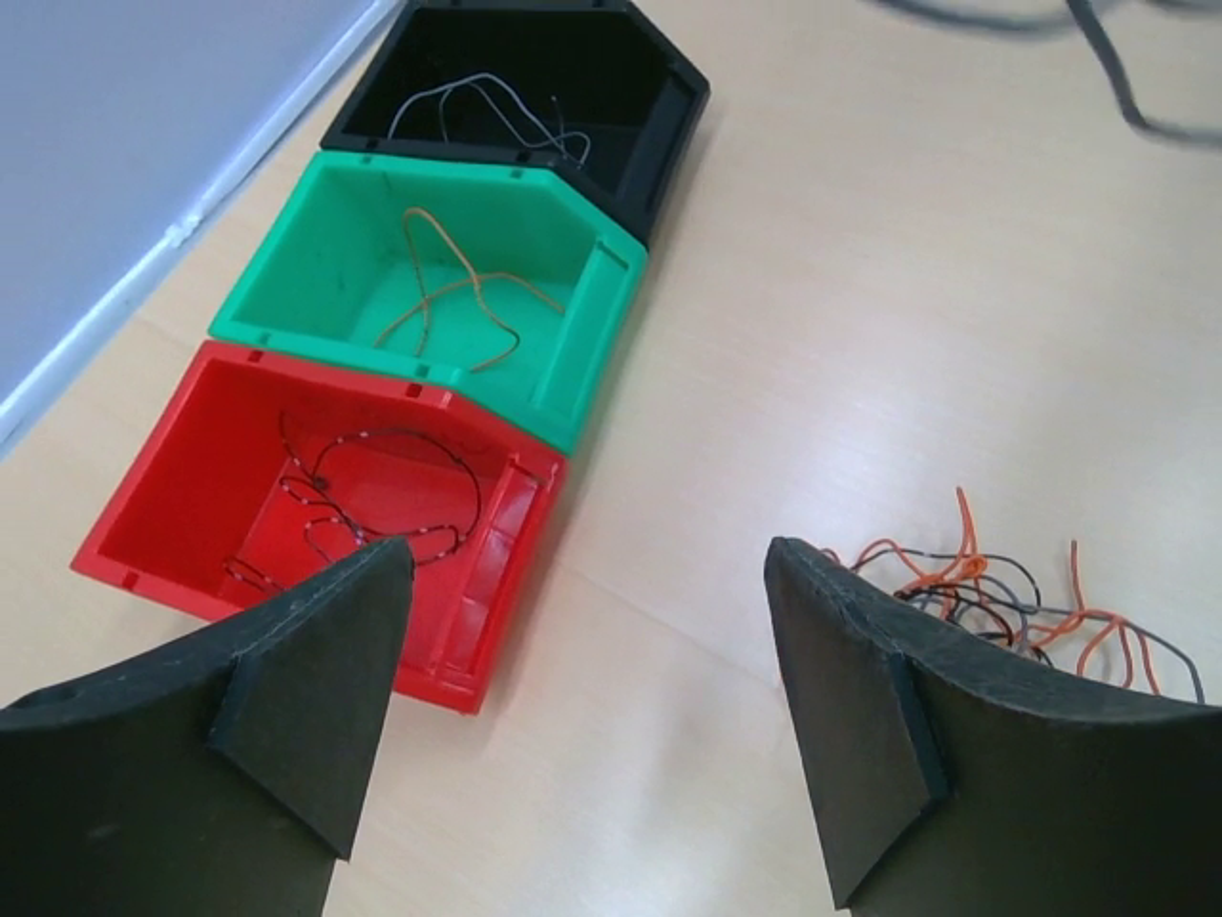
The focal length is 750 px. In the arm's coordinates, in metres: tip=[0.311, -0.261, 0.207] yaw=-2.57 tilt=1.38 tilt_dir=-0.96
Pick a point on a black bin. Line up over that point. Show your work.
Black bin: at (592, 67)
Where the gripper would land: (707, 710)
Offset right in the image ≈ -0.036 m
Offset up in the image ≈ 0.351 m
Image right, in the arm's axes = (cos(yaw), sin(yaw)) = (cos(-2.57), sin(-2.57)) = (-0.841, -0.541)
Image up, in the arm's axes = (-sin(yaw), cos(yaw)) = (0.541, -0.841)
Move = offset right * image right + offset up * image up = -0.036 * (-0.841, -0.541) + 0.351 * (0.541, -0.841) = (0.220, -0.276) m
New position = tip + move = (0.311, -0.261) + (0.220, -0.276) = (0.531, -0.537) m
Distance to move = sqrt(0.220^2 + (-0.276)^2) = 0.353 m
Lined up before the move (within 0.02 m)? 0.353 >= 0.02, so no
